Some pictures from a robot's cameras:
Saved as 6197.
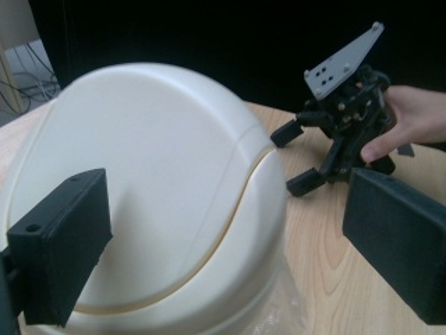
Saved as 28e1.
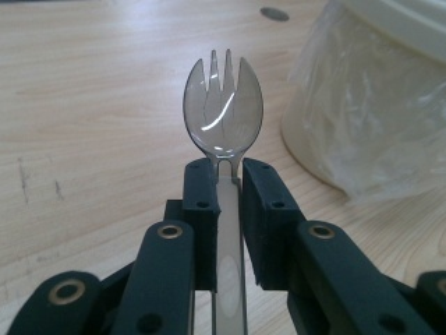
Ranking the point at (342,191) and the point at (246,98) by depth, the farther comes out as the point at (342,191).
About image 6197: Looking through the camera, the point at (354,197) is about 0.096m away.
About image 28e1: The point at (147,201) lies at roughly 0.220m from the camera.
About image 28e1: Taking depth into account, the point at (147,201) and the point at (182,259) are 0.165m apart.
